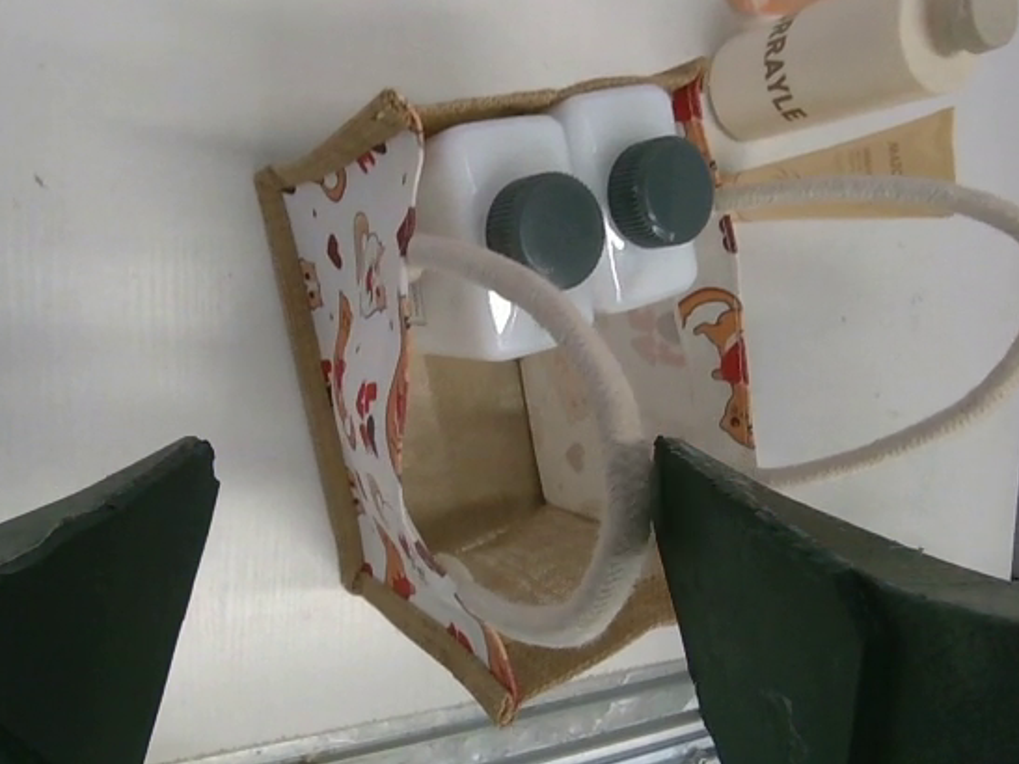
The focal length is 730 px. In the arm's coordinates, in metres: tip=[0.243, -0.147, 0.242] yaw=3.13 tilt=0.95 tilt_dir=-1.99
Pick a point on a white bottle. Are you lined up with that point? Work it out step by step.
White bottle: pixel (893, 41)
Spot straight below the gripper: (215, 383)
Error right in the image ≈ 0.307 m
Error up in the image ≈ 0.172 m
Image right, in the arm's axes = (cos(yaw), sin(yaw)) = (cos(3.13), sin(3.13)) = (-1.000, 0.012)
Image up, in the arm's axes = (-sin(yaw), cos(yaw)) = (-0.012, -1.000)
Move = error right × image right + error up × image up = 0.307 × (-1.000, 0.012) + 0.172 × (-0.012, -1.000) = (-0.309, -0.168) m
Target = tip + move = (0.243, -0.147) + (-0.309, -0.168) = (-0.066, -0.315) m
Length of the move = √((-0.309)² + (-0.168)²) = 0.352 m
Lined up (within 0.02 m)? 0.352 ≥ 0.02, so no
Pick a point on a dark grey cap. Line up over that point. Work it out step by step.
Dark grey cap: pixel (546, 222)
Spot straight below the gripper: (215, 383)
Error right in the image ≈ 0.059 m
Error up in the image ≈ 0.056 m
Image right, in the arm's axes = (cos(yaw), sin(yaw)) = (cos(3.13), sin(3.13)) = (-1.000, 0.012)
Image up, in the arm's axes = (-sin(yaw), cos(yaw)) = (-0.012, -1.000)
Move = error right × image right + error up × image up = 0.059 × (-1.000, 0.012) + 0.056 × (-0.012, -1.000) = (-0.060, -0.055) m
Target = tip + move = (0.243, -0.147) + (-0.060, -0.055) = (0.183, -0.202) m
Length of the move = √((-0.060)² + (-0.055)²) = 0.081 m
Lined up already (within 0.02 m)? 0.081 ≥ 0.02, so no
